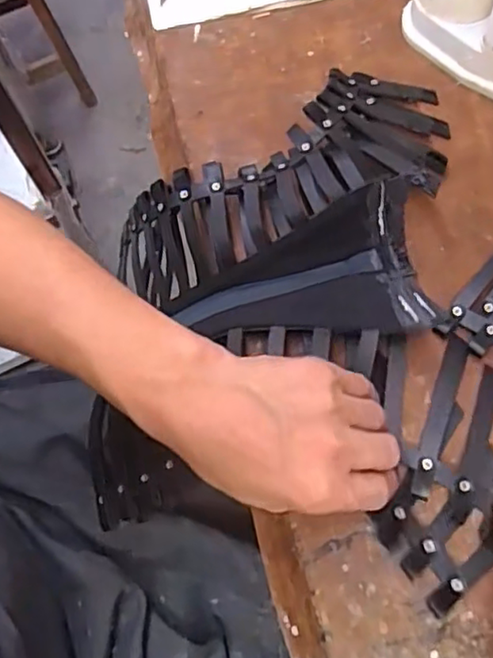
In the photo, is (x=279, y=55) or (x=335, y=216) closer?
(x=335, y=216)

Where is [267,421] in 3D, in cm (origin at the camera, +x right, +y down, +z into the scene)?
(1.1, 4.4, 31.7)

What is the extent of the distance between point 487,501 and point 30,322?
0.28 metres

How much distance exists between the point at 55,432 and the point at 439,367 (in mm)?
283

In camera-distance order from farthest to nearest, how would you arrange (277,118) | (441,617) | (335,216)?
(277,118)
(335,216)
(441,617)

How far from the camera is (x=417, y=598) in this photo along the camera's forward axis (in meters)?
0.37

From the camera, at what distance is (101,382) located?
332 mm

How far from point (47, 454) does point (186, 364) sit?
0.20m

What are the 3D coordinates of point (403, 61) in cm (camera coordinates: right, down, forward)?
(13.7, -23.4, 51.5)

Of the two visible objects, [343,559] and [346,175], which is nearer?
[343,559]

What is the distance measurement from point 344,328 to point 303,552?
0.438 feet

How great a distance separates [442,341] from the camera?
0.42 meters

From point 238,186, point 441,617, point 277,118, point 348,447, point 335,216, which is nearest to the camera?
point 348,447

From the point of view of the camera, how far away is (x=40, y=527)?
18.41 inches

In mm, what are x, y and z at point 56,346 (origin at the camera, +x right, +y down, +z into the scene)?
(-96, 7, 339)

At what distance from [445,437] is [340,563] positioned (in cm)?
9.8

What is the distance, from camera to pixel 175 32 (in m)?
0.55

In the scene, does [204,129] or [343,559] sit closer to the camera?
[343,559]

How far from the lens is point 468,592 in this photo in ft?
1.21

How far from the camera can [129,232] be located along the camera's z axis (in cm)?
53.1

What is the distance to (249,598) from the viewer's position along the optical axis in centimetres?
51.8

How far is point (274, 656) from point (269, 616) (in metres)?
0.03

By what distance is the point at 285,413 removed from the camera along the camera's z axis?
1.037ft
